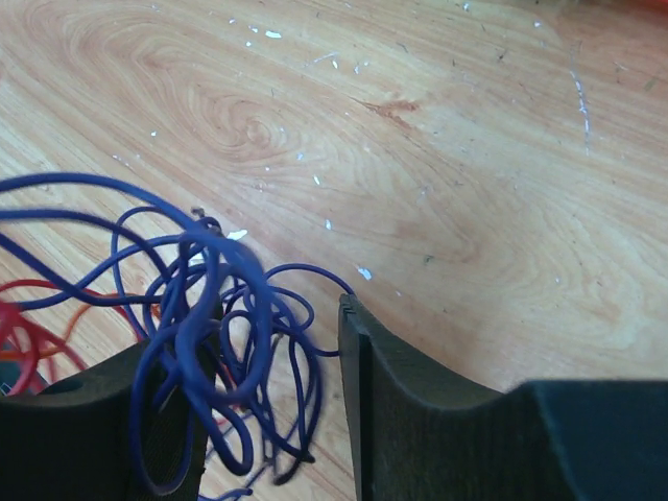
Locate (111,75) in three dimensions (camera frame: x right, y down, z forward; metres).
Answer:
(-0.125, -0.098, 0.241)

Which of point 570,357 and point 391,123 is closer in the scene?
point 570,357

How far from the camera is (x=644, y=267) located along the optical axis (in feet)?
0.526

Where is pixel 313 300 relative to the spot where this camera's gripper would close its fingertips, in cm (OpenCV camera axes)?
(0.9, 0.2, 4.2)

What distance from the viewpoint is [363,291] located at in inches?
7.28

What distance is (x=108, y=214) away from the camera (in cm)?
22.7

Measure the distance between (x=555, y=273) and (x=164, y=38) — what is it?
22.2cm

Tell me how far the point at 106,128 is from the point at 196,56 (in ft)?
0.210

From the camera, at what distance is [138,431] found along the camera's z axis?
2.52 inches

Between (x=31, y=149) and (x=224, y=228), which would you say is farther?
(x=31, y=149)

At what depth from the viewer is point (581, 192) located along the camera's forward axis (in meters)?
0.169

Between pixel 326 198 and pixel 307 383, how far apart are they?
7.8 cm

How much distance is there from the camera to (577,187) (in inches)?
6.68

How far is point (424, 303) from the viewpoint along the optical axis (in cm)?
17.8

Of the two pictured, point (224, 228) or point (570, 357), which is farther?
point (224, 228)

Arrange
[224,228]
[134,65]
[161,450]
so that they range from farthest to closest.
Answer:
[134,65] → [224,228] → [161,450]

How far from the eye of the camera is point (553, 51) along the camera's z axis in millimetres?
179

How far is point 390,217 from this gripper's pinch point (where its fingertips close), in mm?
64

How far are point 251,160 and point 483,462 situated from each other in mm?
186

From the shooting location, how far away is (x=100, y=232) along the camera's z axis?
227 millimetres

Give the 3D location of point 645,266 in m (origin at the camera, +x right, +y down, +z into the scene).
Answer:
(0.106, 0.006, 0.160)

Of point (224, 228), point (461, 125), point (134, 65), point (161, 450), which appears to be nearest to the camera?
point (161, 450)

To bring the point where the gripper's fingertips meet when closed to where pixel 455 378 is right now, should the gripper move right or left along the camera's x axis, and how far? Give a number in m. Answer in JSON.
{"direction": "right", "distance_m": 0.039}

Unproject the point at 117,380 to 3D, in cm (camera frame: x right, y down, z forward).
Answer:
(-3.8, 2.3, 7.5)

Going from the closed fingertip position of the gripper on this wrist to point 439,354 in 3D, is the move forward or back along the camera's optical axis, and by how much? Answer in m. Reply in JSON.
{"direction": "forward", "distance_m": 0.025}

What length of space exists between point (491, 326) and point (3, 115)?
0.301m

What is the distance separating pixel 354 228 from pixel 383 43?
8.4 cm
